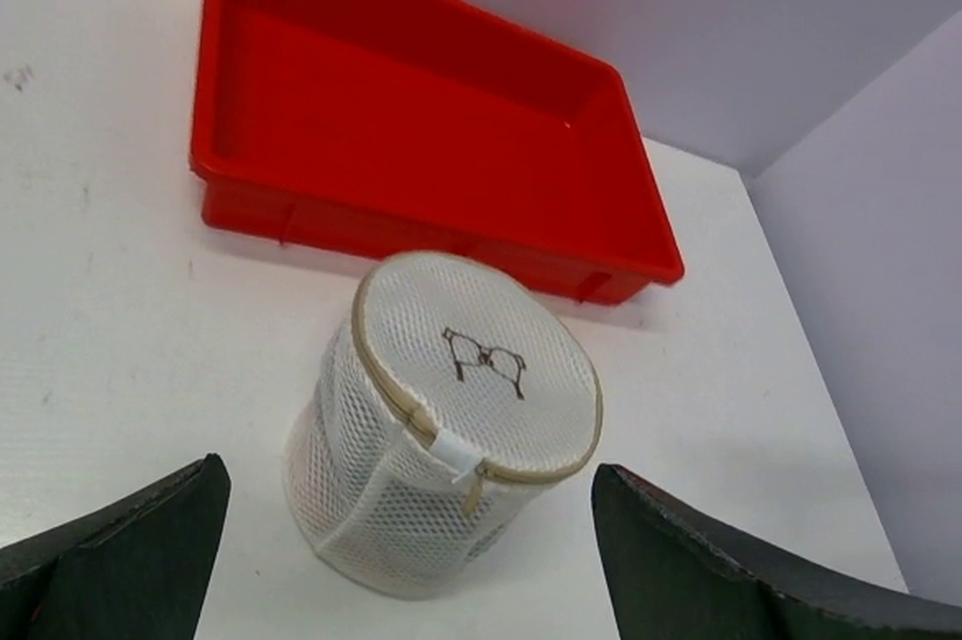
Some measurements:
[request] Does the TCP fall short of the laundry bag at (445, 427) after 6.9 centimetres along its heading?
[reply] yes
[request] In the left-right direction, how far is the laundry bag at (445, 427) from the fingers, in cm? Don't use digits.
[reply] right by one centimetre
